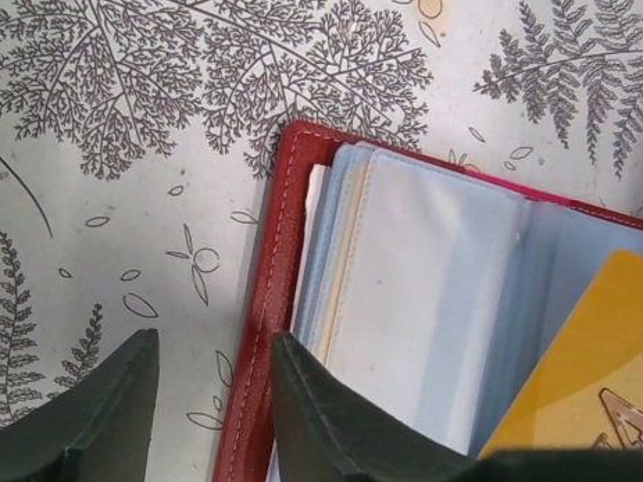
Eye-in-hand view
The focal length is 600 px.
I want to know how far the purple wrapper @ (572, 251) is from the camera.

I'd need a view that shows the purple wrapper, and this one doesn't.

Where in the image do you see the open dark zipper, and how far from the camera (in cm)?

This photo doesn't show any open dark zipper.

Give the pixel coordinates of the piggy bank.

No piggy bank in view, so I can't say.

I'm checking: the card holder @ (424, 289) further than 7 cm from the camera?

yes

